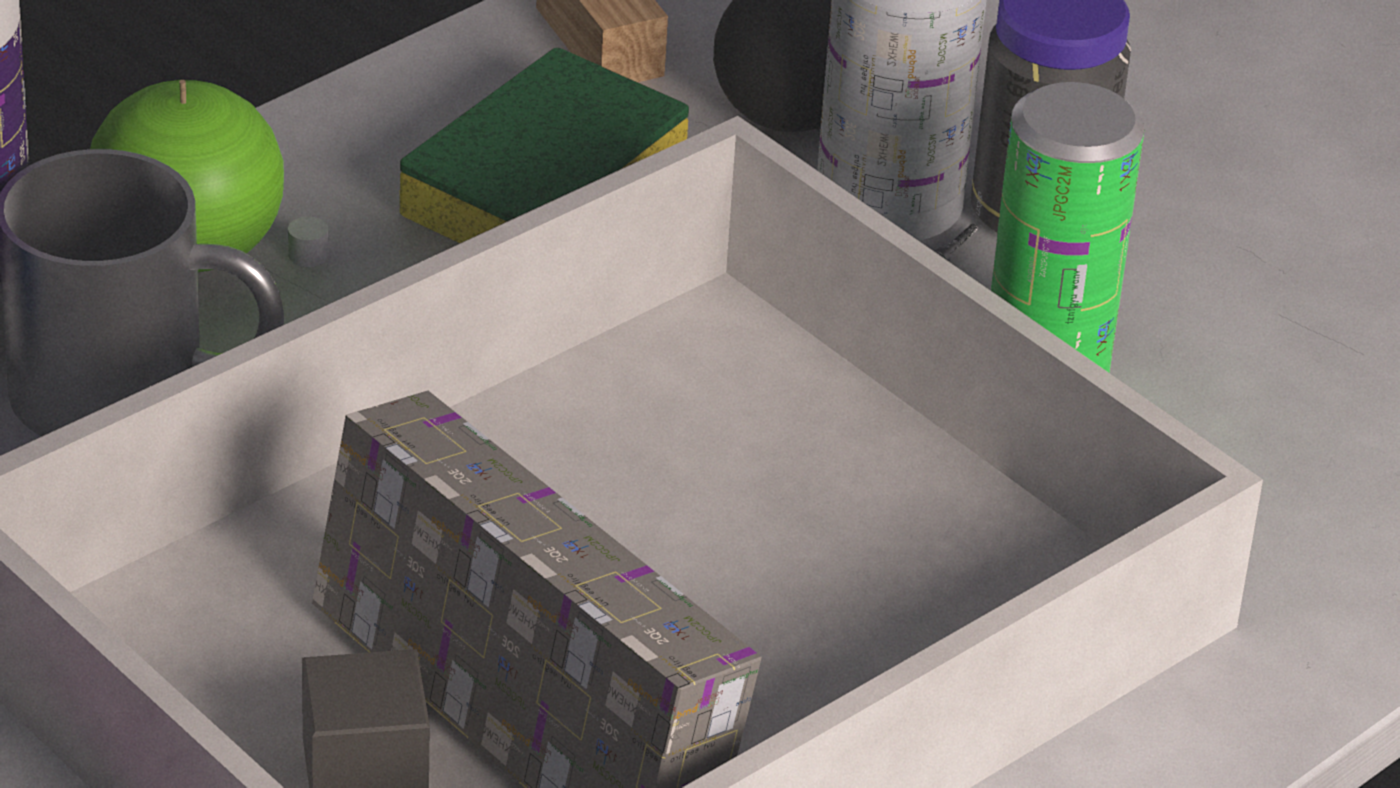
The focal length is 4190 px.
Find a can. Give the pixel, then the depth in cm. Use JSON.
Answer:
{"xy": [1069, 212], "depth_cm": 166.3}

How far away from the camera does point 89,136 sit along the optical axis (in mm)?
3249

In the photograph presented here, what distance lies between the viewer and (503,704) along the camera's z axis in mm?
1525

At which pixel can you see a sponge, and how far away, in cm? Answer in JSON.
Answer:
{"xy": [535, 145], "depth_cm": 180.9}

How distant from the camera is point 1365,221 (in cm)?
184.8

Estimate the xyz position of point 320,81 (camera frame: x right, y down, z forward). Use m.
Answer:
(-0.171, -0.141, 1.891)

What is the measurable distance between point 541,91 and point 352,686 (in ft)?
1.343

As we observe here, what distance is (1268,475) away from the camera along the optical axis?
1706 mm

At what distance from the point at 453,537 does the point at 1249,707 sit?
0.315 metres

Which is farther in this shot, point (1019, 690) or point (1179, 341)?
point (1179, 341)

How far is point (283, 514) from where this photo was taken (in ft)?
5.415

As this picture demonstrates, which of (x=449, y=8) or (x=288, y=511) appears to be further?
(x=449, y=8)

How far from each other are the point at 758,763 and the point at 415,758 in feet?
0.447

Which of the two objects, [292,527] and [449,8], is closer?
[292,527]

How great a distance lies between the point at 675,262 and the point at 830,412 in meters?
0.099

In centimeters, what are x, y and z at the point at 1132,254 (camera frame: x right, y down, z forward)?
(18.8, -6.1, 182.0)

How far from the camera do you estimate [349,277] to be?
70.00 inches

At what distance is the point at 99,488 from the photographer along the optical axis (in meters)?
1.589

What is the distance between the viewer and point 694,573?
1.636 m
